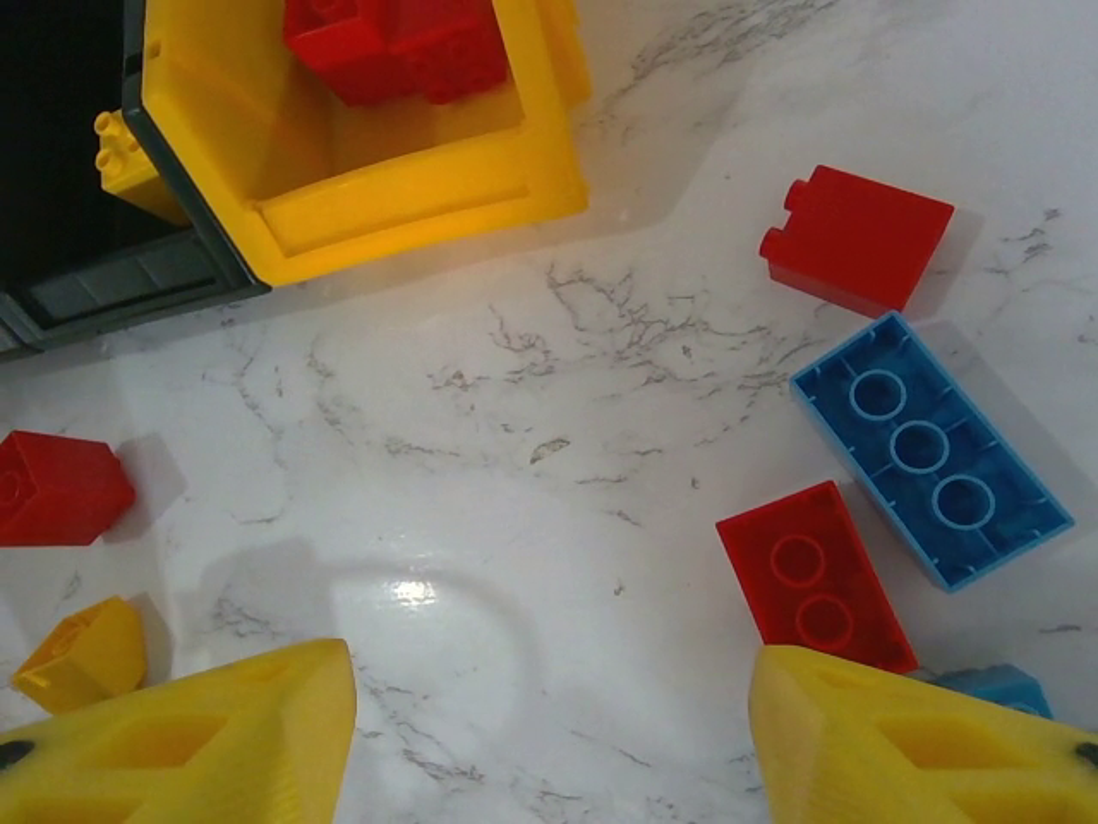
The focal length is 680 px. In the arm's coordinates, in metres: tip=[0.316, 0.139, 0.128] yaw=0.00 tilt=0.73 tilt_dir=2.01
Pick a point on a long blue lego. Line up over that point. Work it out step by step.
Long blue lego: pixel (925, 450)
Spot straight below the gripper: (692, 620)
Gap right in the image ≈ 0.063 m
Gap up in the image ≈ 0.044 m
Image right, in the arm's axes = (cos(yaw), sin(yaw)) = (cos(0.00), sin(0.00)) = (1.000, 0.000)
Image up, in the arm's axes = (-sin(yaw), cos(yaw)) = (0.000, 1.000)
Move = gap right × image right + gap up × image up = 0.063 × (1.000, 0.000) + 0.044 × (0.000, 1.000) = (0.063, 0.044) m
New position = tip + move = (0.316, 0.139) + (0.063, 0.044) = (0.379, 0.183) m
Length of the move = √(0.063² + 0.044²) = 0.077 m
Lined up to begin with (within 0.02 m)? 0.077 ≥ 0.02, so no
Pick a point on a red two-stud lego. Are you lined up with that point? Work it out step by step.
Red two-stud lego: pixel (815, 574)
Spot straight below the gripper: (692, 620)
Gap right in the image ≈ 0.035 m
Gap up in the image ≈ 0.014 m
Image right, in the arm's axes = (cos(yaw), sin(yaw)) = (cos(0.00), sin(0.00)) = (1.000, 0.000)
Image up, in the arm's axes = (-sin(yaw), cos(yaw)) = (0.000, 1.000)
Move = gap right × image right + gap up × image up = 0.035 × (1.000, 0.000) + 0.014 × (0.000, 1.000) = (0.035, 0.014) m
New position = tip + move = (0.316, 0.139) + (0.035, 0.014) = (0.351, 0.153) m
Length of the move = √(0.035² + 0.014²) = 0.038 m
Lined up (within 0.02 m)? 0.038 ≥ 0.02, so no
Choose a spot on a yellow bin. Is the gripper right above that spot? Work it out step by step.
Yellow bin: pixel (412, 199)
Spot straight below the gripper: (692, 620)
Gap right in the image ≈ -0.075 m
Gap up in the image ≈ 0.128 m
Image right, in the arm's axes = (cos(yaw), sin(yaw)) = (cos(0.00), sin(0.00)) = (1.000, 0.000)
Image up, in the arm's axes = (-sin(yaw), cos(yaw)) = (0.000, 1.000)
Move = gap right × image right + gap up × image up = -0.075 × (1.000, 0.000) + 0.128 × (0.000, 1.000) = (-0.075, 0.128) m
New position = tip + move = (0.316, 0.139) + (-0.075, 0.128) = (0.241, 0.267) m
Length of the move = √((-0.075)² + 0.128²) = 0.148 m
Lined up (within 0.02 m)? 0.148 ≥ 0.02, so no
